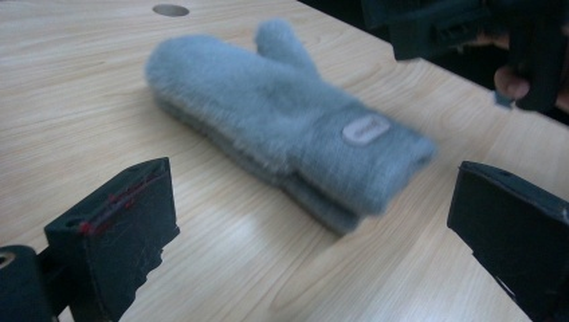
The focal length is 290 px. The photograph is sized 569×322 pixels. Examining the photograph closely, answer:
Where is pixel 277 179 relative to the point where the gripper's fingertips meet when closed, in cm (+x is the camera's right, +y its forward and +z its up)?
(-1.5, 9.5, -0.5)

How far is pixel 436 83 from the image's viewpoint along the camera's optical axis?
0.40 meters

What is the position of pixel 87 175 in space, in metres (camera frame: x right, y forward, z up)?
(-0.132, 0.193, -0.009)

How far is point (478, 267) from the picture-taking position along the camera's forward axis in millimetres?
194

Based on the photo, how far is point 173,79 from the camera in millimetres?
215

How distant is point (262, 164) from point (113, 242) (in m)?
0.15

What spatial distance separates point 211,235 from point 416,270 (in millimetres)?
132

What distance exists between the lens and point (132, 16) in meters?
0.38

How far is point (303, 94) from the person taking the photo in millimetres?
211

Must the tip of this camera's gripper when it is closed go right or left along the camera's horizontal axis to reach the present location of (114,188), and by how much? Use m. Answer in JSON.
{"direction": "left", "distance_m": 0.049}

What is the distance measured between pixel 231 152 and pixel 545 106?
9.21 inches

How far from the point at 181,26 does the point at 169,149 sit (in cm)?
24.5

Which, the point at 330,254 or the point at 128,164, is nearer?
the point at 330,254

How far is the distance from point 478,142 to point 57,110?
1.306 feet

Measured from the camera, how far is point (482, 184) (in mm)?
78

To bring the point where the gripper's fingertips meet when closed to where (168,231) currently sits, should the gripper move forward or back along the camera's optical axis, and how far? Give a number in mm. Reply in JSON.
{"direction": "back", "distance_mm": 28}

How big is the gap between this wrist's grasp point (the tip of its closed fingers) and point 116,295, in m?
0.07

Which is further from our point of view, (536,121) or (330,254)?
(536,121)

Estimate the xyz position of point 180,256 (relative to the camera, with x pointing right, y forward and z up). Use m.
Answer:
(-0.059, 0.165, -0.054)

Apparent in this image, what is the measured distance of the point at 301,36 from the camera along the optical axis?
0.43 m

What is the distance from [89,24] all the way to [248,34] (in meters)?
0.20

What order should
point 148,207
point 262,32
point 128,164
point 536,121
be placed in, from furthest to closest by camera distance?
point 536,121, point 262,32, point 128,164, point 148,207

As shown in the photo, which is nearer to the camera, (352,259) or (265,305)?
(265,305)

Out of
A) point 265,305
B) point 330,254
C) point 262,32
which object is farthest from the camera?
point 262,32

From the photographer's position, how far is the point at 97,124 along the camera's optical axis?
229 millimetres

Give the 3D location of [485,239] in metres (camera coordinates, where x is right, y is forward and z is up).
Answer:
(0.054, 0.078, -0.021)

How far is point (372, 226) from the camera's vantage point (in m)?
0.20
